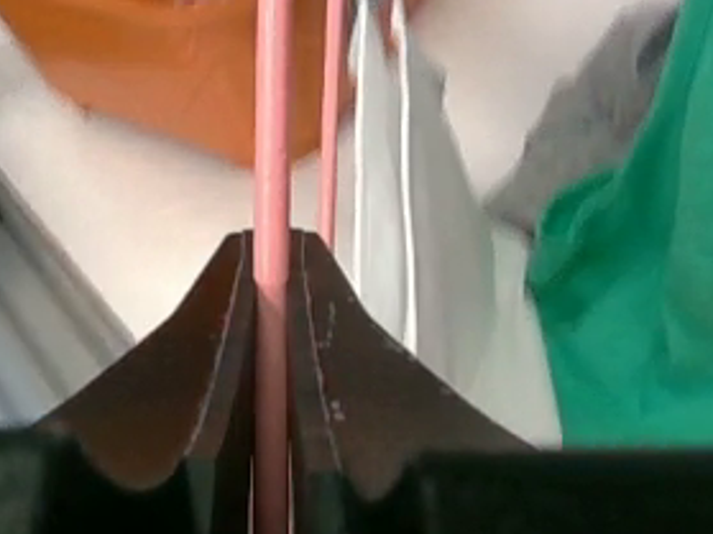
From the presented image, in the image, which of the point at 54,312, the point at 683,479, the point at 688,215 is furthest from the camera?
the point at 54,312

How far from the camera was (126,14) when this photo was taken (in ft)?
1.62

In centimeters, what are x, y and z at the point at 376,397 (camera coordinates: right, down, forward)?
(0.2, 1.1, 8.8)

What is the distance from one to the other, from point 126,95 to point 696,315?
0.35m

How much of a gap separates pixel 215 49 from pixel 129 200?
0.16 metres

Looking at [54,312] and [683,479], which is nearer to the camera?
[683,479]

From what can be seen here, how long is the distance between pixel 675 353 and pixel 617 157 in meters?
0.14

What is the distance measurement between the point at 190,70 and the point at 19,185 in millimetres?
199

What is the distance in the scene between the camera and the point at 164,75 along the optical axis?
1.789ft

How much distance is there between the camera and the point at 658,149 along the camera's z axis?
16.14 inches

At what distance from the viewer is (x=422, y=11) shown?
0.69 metres

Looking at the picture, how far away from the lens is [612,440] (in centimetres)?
48.1

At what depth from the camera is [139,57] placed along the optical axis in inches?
21.18

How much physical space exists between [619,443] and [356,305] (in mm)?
393

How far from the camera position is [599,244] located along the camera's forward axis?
48.1 cm

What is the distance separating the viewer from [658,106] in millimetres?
379

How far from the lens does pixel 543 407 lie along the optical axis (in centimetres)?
49.3

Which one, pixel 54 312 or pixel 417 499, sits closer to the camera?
pixel 417 499

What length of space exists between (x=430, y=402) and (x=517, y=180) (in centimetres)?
52.1

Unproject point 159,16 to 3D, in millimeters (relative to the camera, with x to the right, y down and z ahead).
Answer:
(-99, -126, 488)

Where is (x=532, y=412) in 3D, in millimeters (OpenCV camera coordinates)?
(82, 67, 491)

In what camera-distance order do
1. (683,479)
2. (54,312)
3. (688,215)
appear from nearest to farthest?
1. (683,479)
2. (688,215)
3. (54,312)
